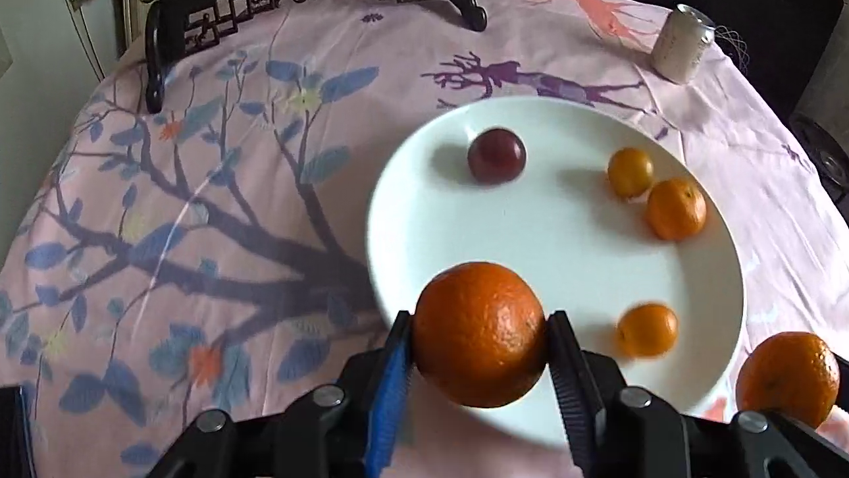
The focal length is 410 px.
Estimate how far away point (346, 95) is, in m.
0.328
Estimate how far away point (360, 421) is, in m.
0.074
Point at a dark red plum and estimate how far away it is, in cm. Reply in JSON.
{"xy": [497, 155], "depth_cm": 26.7}
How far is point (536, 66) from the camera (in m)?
0.404
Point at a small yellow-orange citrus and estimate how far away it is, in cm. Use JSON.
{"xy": [630, 172], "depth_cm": 28.2}
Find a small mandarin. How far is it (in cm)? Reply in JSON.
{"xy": [646, 330], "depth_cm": 20.4}
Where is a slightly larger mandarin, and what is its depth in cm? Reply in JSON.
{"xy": [675, 209], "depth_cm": 26.1}
